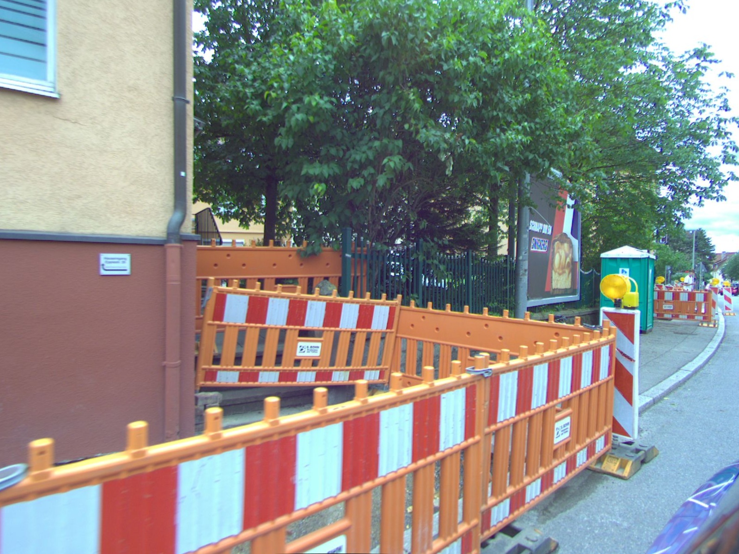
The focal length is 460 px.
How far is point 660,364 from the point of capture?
785 centimetres

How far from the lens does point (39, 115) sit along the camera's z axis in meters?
3.10

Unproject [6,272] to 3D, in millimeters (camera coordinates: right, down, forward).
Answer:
(-2464, -26, 2931)

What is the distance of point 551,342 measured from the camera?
9.65 meters

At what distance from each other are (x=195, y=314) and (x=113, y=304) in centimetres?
61

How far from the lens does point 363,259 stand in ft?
17.9

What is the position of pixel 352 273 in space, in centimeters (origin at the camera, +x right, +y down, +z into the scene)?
(-22, -5, 551)

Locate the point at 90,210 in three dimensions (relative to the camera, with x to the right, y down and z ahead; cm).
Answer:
(-209, -48, 328)

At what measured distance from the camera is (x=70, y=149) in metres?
3.22

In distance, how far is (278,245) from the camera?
498cm

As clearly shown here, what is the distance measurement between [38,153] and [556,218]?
9.93m

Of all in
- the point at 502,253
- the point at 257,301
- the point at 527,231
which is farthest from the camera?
the point at 502,253

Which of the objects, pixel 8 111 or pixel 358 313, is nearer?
pixel 8 111

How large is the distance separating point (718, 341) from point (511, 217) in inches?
228

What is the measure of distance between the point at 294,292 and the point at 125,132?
2.36 m

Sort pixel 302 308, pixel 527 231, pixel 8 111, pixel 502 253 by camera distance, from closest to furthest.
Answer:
pixel 8 111 < pixel 302 308 < pixel 527 231 < pixel 502 253

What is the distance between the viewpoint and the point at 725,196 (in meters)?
12.0

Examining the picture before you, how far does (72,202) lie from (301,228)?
2.72 m

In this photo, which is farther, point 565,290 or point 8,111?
point 565,290

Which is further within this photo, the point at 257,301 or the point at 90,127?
the point at 257,301

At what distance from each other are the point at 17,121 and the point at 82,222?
772 millimetres

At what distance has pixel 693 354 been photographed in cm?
884

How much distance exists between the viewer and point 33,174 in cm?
309
